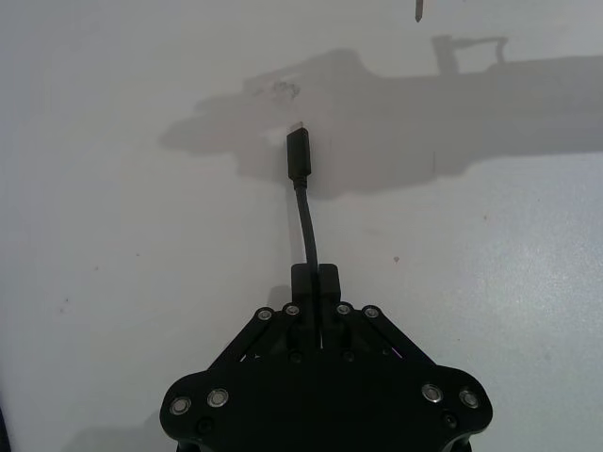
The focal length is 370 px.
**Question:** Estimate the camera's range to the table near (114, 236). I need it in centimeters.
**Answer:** 20.2

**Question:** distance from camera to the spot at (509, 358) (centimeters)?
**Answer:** 16.6

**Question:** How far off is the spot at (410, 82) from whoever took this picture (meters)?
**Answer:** 0.222

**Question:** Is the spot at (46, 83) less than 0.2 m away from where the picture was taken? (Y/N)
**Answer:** N

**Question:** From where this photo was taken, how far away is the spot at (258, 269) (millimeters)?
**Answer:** 191

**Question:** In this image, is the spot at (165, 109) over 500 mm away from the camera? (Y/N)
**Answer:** N

